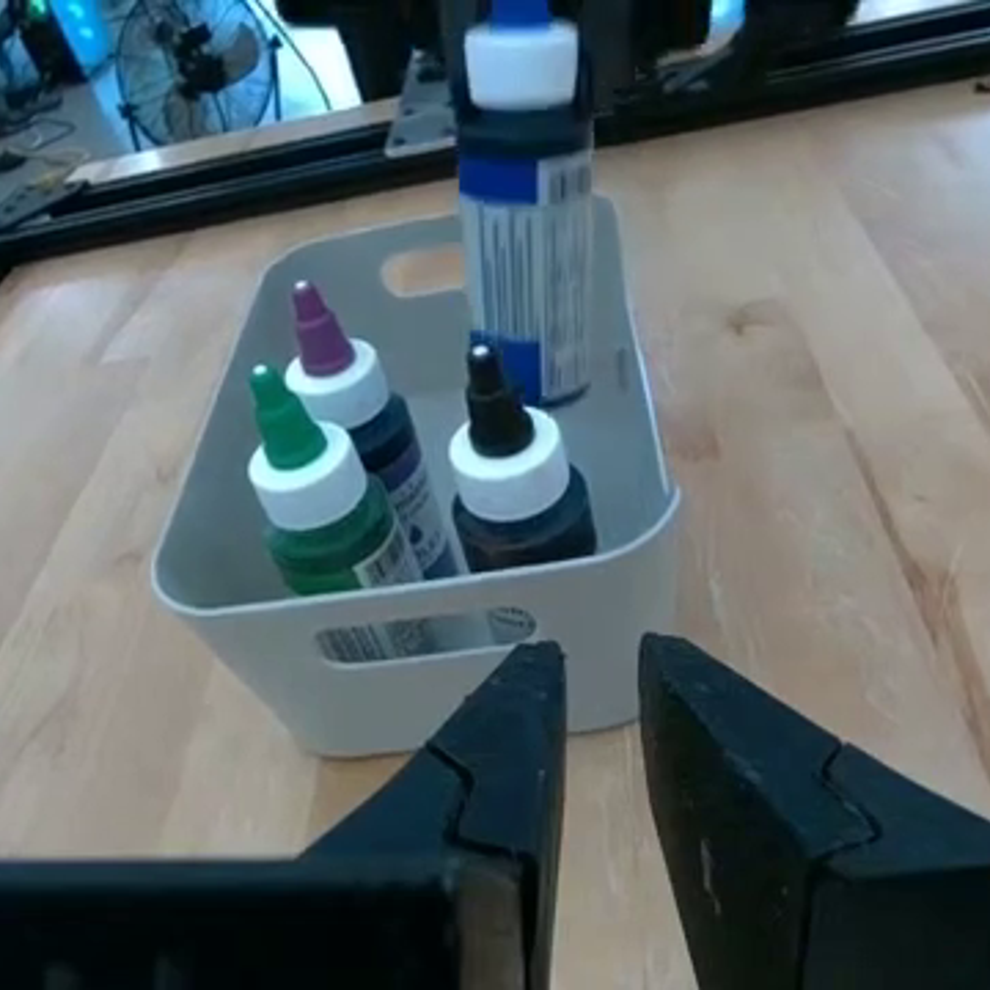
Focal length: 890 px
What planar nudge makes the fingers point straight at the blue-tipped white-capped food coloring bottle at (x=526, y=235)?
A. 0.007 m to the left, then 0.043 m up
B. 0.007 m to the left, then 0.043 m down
A
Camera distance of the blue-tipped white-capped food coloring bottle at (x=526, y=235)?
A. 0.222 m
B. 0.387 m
A
